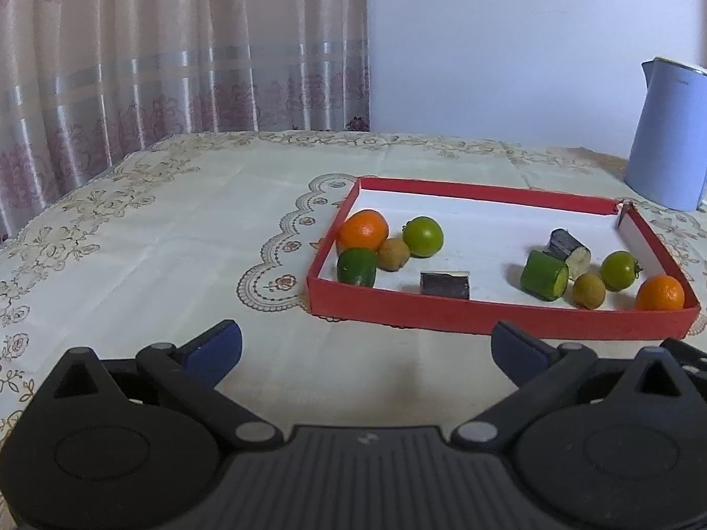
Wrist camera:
**Listing the green fruit located at x=421, y=233 and the blue kettle located at x=670, y=166 by position from left to right, someone accidentally reversed the order. Which ended up last, the blue kettle located at x=670, y=166 or the green fruit located at x=421, y=233?**
The green fruit.

**If a robot wrongly reported which side of the green fruit located at x=421, y=233 the blue kettle located at x=670, y=166 is on, what did it report, left or right?**
Left.

